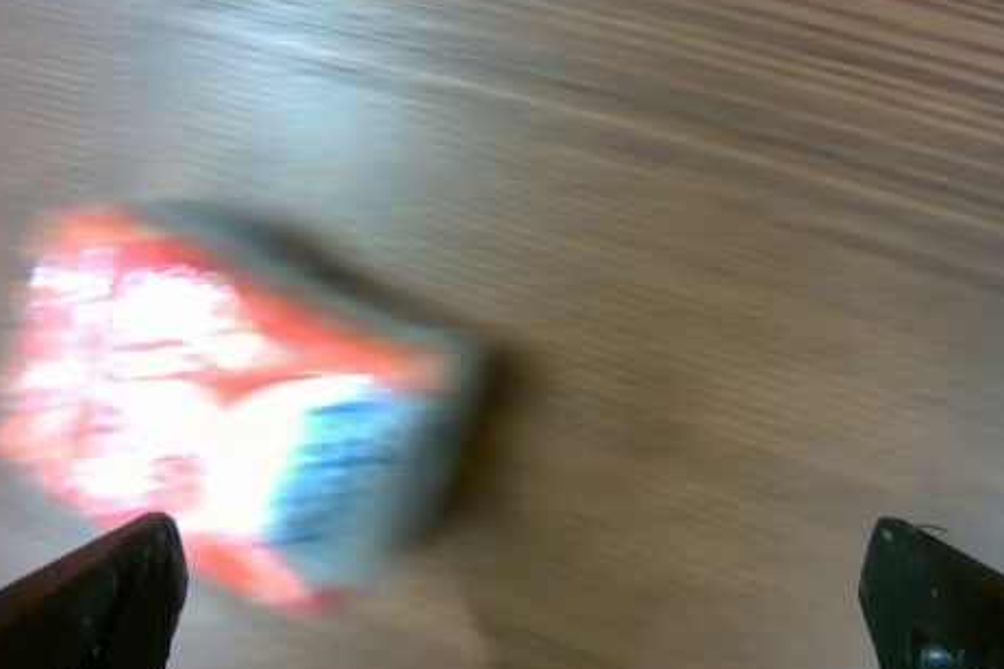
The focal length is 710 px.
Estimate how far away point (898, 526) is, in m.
0.088
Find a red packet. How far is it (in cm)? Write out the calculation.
Location: (233, 400)
Endpoints: (25, 299), (437, 501)
Span in pixels = √((437 - 25)² + (501 - 299)²) = 459 px
Physical span ≈ 9.7 cm
Depth = focal length × physical span / span in pixels = 710 × 9.7 / 459 = 15.0 cm
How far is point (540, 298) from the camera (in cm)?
12.8
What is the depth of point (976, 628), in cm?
7.1
